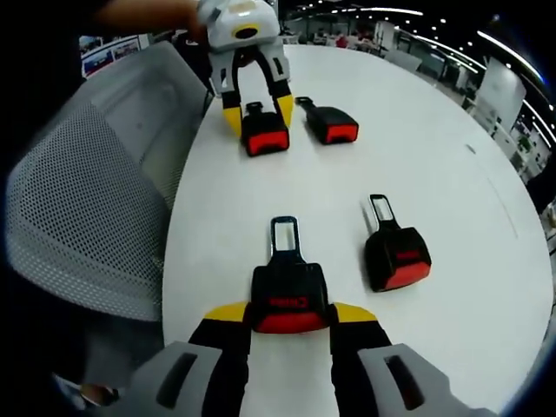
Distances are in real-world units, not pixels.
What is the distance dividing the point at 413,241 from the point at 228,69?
0.27 metres

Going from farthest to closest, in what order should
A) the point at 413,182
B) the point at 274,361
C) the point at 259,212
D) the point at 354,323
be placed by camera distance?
the point at 413,182 → the point at 259,212 → the point at 274,361 → the point at 354,323

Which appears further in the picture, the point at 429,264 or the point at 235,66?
the point at 235,66

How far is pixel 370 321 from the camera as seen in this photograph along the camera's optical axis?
77 mm

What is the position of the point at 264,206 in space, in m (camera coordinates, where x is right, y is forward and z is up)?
(-0.018, 0.179, 0.009)

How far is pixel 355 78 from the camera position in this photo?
0.44 metres

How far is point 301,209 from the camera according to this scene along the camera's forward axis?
17.6cm

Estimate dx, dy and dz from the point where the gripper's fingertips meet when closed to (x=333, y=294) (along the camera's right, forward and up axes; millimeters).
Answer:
(36, 10, -2)

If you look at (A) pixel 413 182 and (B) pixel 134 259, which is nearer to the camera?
(B) pixel 134 259

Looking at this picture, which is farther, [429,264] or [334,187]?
[334,187]

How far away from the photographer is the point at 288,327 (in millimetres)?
100

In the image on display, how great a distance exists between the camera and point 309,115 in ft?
0.78

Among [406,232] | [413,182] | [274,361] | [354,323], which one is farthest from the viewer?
[413,182]

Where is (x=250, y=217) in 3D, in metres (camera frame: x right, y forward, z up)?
(-0.031, 0.172, -0.002)

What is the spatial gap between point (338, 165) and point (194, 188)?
17.1cm

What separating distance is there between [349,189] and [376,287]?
0.11 m

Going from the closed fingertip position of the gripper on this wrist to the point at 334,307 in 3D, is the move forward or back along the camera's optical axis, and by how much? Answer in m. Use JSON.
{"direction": "back", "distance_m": 0.028}

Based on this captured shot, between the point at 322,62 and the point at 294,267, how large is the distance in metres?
0.80

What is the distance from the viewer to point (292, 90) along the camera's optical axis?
1.111ft

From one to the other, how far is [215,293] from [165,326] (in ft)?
0.20

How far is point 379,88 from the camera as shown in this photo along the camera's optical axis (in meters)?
0.40

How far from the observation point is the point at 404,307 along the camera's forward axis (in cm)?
12.4

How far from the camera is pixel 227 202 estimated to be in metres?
0.18

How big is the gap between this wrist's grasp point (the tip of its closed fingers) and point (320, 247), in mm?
54

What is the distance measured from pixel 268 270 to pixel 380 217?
0.413ft

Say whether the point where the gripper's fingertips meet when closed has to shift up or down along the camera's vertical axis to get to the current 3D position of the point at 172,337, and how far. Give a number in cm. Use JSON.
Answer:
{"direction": "down", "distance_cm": 4.3}

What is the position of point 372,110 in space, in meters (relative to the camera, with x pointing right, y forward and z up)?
(0.182, 0.301, 0.213)
